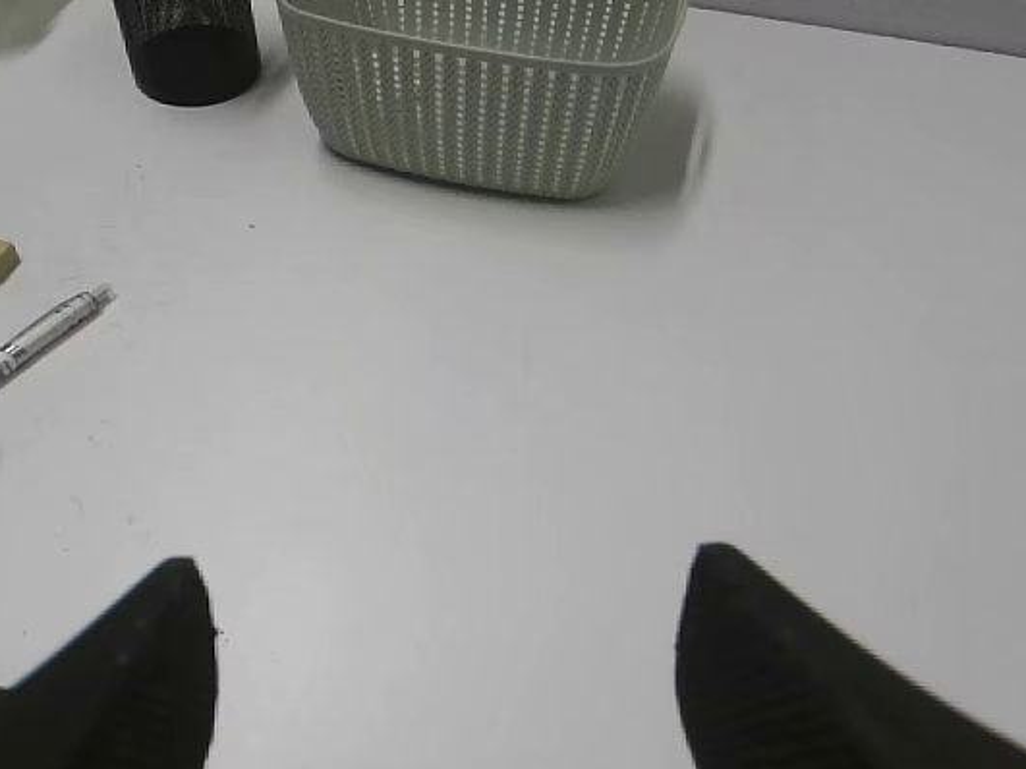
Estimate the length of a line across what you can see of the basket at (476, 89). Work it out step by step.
Actual span ≈ 18.0 cm
Edge pixels: (304, 100), (644, 100)
Span in pixels = 644 - 304 = 340 px
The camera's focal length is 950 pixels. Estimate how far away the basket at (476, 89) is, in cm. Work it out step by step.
Distance from the camera = focal length * actual span / span in pixels = 950 * 18.0 / 340 = 50.3 cm
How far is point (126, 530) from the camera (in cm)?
38.4
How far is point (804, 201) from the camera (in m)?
0.51
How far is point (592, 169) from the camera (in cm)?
49.0
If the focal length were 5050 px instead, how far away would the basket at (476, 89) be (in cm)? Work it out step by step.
Distance from the camera = focal length * actual span / span in pixels = 5050 * 18.0 / 340 = 267.4 cm
